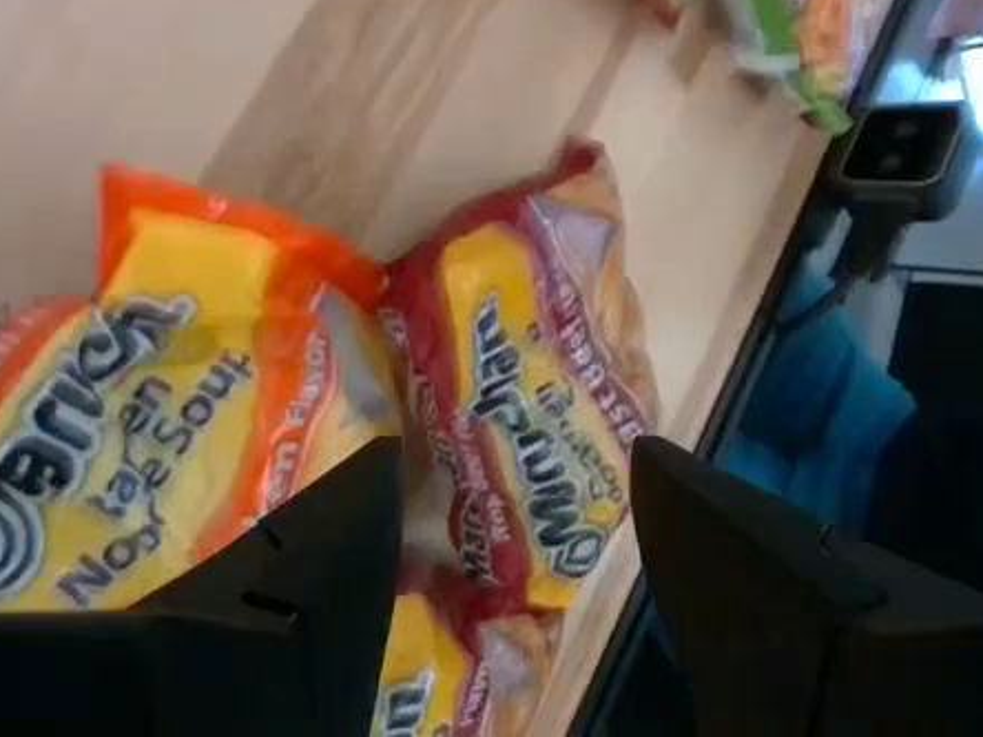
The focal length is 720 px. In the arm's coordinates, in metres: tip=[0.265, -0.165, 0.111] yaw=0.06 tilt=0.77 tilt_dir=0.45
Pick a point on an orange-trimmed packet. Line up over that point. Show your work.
Orange-trimmed packet: at (162, 403)
Where the gripper would land: (282, 411)
Error right in the picture ≈ -0.028 m
Error up in the picture ≈ 0.005 m
Picture right, in the arm's axes = (cos(yaw), sin(yaw)) = (cos(0.06), sin(0.06)) = (0.998, 0.060)
Picture up, in the arm's axes = (-sin(yaw), cos(yaw)) = (-0.060, 0.998)
Move = error right × picture right + error up × picture up = -0.028 × (0.998, 0.060) + 0.005 × (-0.060, 0.998) = (-0.028, 0.003) m
New position = tip + move = (0.265, -0.165) + (-0.028, 0.003) = (0.237, -0.162) m
Distance to move = √((-0.028)² + 0.003²) = 0.028 m
Lined up before the move (within 0.02 m)? 0.028 ≥ 0.02, so no
